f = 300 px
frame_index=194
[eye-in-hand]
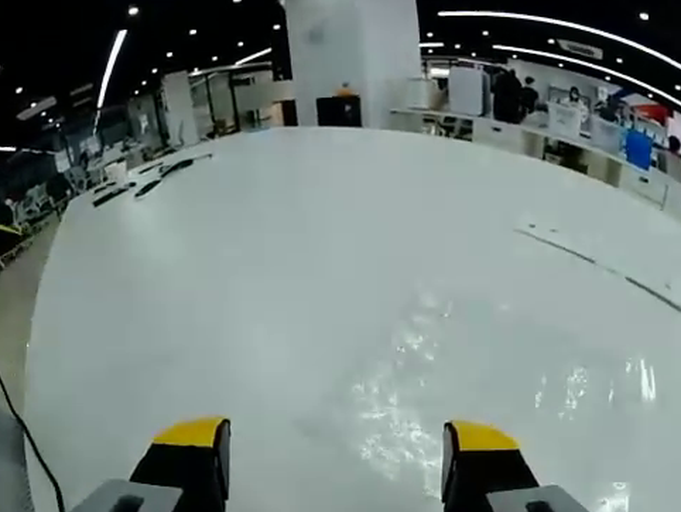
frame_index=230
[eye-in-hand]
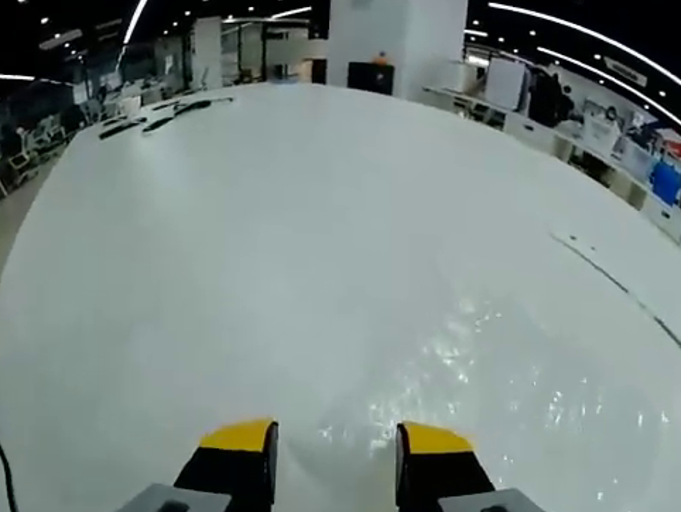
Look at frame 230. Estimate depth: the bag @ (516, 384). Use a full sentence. The bag @ (516, 384) has a depth from the camera of 14.3 centimetres.
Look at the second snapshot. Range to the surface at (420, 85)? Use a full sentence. The surface at (420, 85) is at a depth of 236.1 centimetres.
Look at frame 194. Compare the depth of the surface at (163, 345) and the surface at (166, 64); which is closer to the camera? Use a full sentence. Weighing the surface at (163, 345) against the surface at (166, 64) for camera distance, the nearer is the surface at (163, 345).
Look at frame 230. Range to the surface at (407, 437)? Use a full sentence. The surface at (407, 437) appears at a camera distance of 8.6 centimetres.
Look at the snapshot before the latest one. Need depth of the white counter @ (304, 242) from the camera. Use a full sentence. The distance from the camera to the white counter @ (304, 242) comes out to 34.1 centimetres.
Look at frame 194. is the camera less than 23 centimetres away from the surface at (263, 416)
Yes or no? Yes
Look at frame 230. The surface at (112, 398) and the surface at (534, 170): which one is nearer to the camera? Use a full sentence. The surface at (112, 398) and the surface at (534, 170) differ in depth, and the closer of them is the surface at (112, 398).
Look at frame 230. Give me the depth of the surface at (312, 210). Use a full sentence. The depth of the surface at (312, 210) is 27.9 centimetres.
